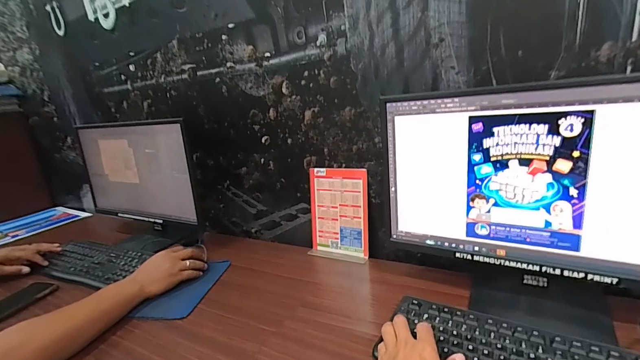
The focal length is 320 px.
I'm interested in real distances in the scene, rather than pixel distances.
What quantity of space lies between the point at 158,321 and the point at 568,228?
703mm

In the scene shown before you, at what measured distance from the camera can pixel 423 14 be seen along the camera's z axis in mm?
588

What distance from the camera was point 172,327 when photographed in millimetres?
556

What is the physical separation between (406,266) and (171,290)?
51.7cm

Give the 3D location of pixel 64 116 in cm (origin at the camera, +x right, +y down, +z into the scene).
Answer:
(-109.6, -27.3, 136.1)

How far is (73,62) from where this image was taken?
46.58 inches

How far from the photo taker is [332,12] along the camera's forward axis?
66.6 cm

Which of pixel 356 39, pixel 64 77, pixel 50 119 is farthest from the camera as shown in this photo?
pixel 50 119

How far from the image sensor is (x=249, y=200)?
0.920 meters

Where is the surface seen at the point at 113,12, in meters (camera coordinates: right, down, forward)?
(-0.654, -0.532, 1.005)

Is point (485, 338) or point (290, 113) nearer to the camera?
point (485, 338)

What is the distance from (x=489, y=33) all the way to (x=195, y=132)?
77.5cm

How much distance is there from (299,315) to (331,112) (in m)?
0.434

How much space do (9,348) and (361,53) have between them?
2.498 feet

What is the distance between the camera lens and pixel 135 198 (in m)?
0.957

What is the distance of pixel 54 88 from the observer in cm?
134.5

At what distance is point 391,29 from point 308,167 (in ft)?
1.180

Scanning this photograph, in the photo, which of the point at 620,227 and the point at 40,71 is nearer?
the point at 620,227

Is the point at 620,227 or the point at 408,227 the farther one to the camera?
the point at 408,227

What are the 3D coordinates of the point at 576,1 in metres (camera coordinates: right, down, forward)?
(0.392, -0.273, 0.485)

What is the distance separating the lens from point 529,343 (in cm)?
43.7

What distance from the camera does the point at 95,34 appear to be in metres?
1.072

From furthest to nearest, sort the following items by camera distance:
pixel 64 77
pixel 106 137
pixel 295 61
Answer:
pixel 64 77
pixel 106 137
pixel 295 61
